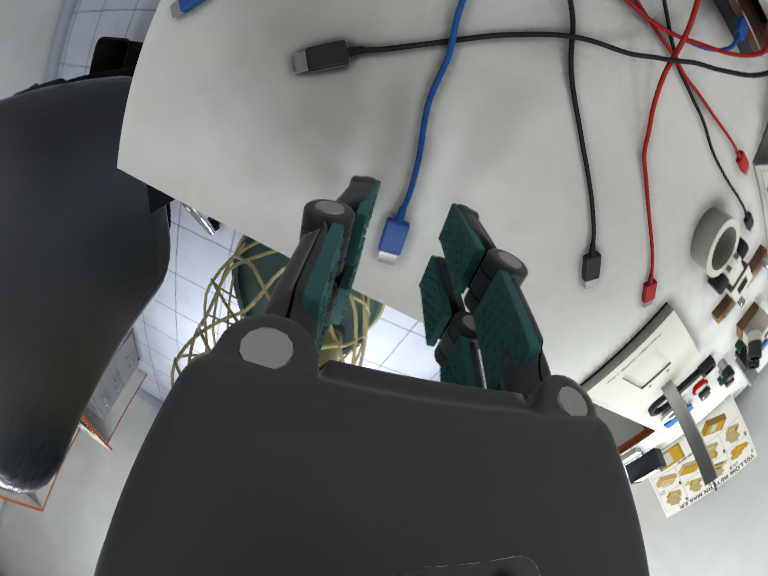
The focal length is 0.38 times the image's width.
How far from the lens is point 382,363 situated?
140.6 cm

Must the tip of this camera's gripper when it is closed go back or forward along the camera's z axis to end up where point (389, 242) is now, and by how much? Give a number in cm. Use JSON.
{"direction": "forward", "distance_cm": 6.1}

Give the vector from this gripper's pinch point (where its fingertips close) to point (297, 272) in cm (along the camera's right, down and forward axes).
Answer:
(-2.7, 1.2, -6.7)

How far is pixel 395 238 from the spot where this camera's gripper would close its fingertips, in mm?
61

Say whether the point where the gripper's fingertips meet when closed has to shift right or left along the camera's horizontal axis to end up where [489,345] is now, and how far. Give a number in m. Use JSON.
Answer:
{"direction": "right", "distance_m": 0.022}

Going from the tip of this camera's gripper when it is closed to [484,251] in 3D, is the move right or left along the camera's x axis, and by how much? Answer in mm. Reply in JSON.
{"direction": "right", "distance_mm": 26}

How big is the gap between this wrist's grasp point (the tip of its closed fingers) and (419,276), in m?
0.086

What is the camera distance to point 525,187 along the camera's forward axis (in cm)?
16.7

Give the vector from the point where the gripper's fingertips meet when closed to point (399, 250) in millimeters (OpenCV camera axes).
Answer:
(2, -10, 64)

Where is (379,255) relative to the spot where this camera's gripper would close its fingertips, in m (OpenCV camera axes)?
(-0.011, -0.007, 0.069)

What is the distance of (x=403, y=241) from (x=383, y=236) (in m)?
0.014

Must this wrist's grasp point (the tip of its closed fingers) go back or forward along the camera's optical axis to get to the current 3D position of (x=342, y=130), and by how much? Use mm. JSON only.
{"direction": "forward", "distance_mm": 27}

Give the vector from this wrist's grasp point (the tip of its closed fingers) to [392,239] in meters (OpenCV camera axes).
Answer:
(-0.002, -0.017, 0.059)

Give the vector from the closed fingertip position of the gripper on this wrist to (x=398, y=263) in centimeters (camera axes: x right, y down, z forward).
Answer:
(0.2, -0.3, 7.9)

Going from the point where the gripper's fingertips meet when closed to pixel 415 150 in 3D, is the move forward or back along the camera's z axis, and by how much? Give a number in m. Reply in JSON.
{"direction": "forward", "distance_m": 0.032}

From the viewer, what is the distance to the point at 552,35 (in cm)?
9.9

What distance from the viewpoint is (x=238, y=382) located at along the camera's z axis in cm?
3.2

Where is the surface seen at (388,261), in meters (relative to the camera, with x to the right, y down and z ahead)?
(0.003, -0.018, 0.199)

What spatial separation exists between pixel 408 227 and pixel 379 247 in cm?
2.4

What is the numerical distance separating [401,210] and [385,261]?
3.9 centimetres
